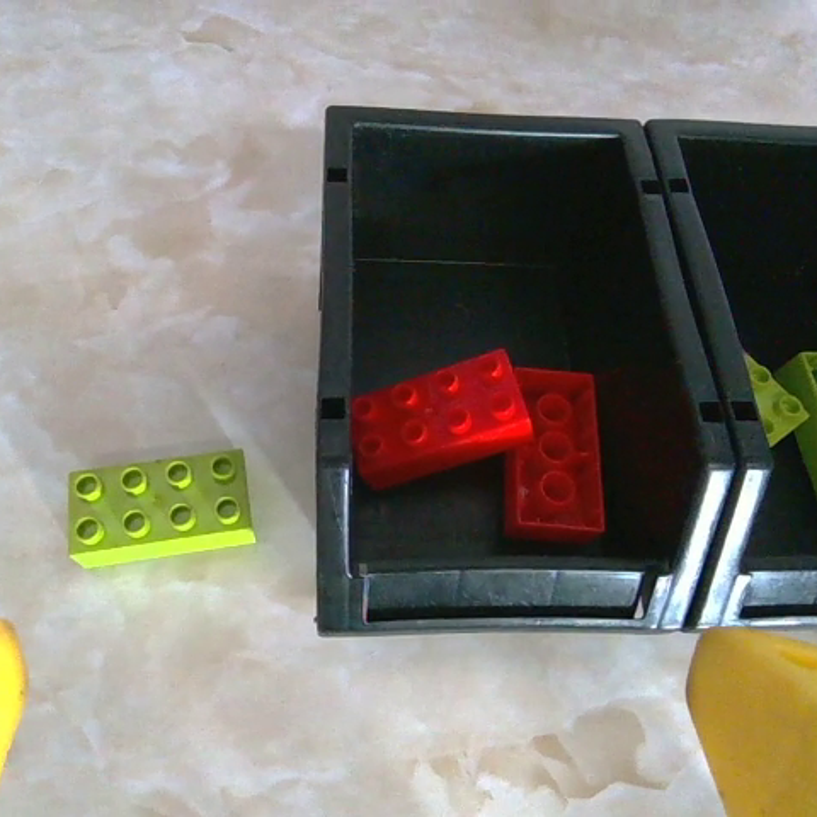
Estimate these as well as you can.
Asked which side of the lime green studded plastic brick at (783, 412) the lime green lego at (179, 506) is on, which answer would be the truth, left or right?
Left.
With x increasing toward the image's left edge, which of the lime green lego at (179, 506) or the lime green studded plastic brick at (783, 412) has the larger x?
The lime green lego.
